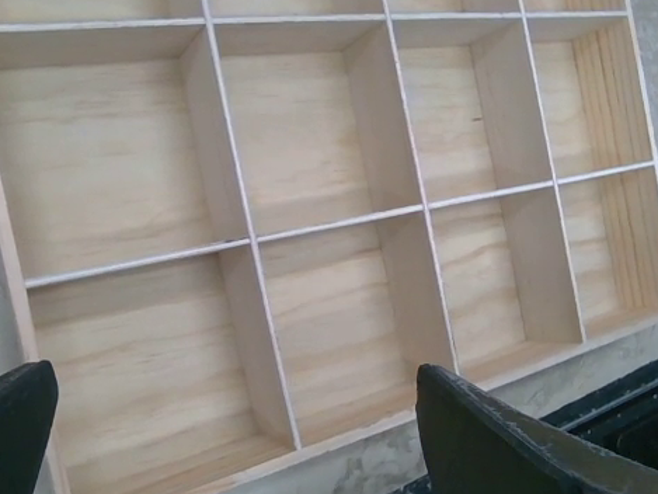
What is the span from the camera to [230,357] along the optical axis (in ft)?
1.10

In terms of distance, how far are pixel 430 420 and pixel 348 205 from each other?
26.1cm

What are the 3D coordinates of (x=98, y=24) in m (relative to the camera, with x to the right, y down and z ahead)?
(-0.107, -0.103, 0.274)

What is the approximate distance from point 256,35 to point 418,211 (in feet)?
0.43

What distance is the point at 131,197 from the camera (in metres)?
0.32

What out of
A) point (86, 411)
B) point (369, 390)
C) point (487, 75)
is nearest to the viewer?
point (86, 411)

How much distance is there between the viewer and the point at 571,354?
0.41 metres

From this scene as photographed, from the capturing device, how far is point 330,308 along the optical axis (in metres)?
0.37

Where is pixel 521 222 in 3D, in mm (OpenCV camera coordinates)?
(133, -17, 442)

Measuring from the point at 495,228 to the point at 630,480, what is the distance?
381mm

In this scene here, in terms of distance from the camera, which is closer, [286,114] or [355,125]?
[286,114]

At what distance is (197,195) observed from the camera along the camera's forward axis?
1.100 feet

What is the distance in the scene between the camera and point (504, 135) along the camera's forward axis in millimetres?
442

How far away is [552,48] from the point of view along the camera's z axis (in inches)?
19.55

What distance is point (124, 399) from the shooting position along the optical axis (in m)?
0.30

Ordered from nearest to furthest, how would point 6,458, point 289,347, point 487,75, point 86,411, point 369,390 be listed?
point 6,458, point 86,411, point 289,347, point 369,390, point 487,75

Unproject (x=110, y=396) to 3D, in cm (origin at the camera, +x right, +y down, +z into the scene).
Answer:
(-11.4, 7.7, 30.0)

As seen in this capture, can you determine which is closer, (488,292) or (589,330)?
(488,292)

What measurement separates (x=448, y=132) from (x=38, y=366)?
13.93 inches

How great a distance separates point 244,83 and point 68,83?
100 mm

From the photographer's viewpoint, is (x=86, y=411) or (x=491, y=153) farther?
(x=491, y=153)

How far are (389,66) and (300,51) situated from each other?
5.5 cm

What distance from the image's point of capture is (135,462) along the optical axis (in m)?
0.30
